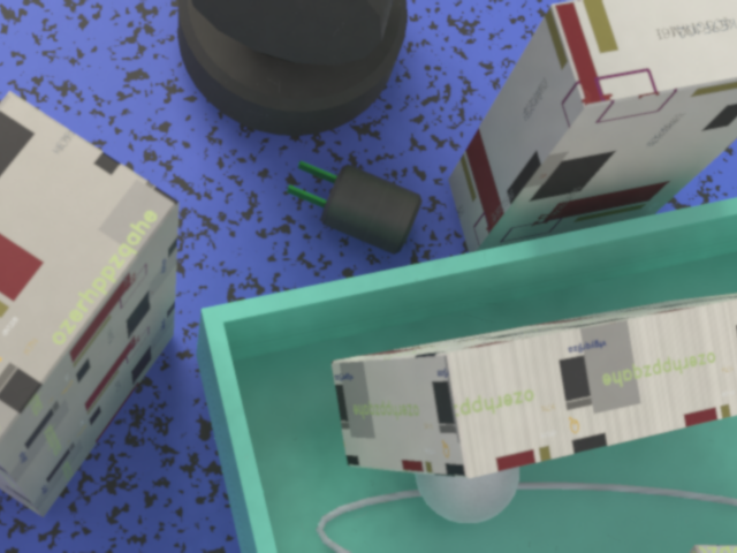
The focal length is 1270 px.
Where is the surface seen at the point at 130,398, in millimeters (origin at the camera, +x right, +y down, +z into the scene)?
(-101, 52, 537)

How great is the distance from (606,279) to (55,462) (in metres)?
0.261

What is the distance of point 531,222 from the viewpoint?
21.52 inches

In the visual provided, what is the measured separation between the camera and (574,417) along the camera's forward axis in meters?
0.425

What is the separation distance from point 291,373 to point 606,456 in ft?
0.469

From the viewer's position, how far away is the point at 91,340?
1.290 ft

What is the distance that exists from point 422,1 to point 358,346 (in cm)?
17.6

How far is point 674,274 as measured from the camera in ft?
1.934

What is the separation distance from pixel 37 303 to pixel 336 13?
0.176 metres

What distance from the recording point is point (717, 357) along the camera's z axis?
0.456 metres

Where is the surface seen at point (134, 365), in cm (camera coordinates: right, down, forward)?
(-9.2, 3.5, 49.8)

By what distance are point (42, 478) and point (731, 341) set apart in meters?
0.255

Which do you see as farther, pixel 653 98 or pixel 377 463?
pixel 377 463

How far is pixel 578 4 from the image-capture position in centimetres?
43.4

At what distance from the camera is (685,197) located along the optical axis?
1.987ft

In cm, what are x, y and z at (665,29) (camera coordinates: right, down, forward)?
(10.2, -8.5, 43.6)

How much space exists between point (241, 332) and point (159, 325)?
3.2 centimetres

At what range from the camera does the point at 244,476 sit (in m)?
0.460

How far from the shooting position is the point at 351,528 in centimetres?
53.2
